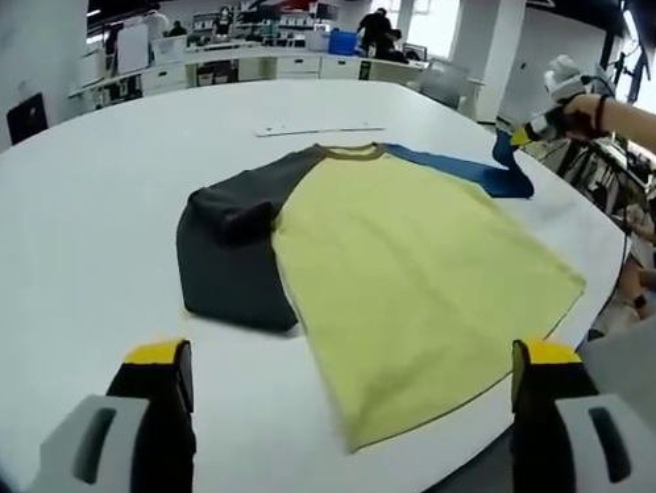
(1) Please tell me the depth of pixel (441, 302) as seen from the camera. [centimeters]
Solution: Somewhere near 25.2 cm.
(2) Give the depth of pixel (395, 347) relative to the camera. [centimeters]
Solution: Depth: 21.6 cm.
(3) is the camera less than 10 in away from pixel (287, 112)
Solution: No
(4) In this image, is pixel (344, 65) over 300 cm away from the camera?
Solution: No
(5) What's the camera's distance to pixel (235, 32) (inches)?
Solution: Maybe 165.7 in.
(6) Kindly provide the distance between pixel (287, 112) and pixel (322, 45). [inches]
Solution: Straight line: 95.1 in.
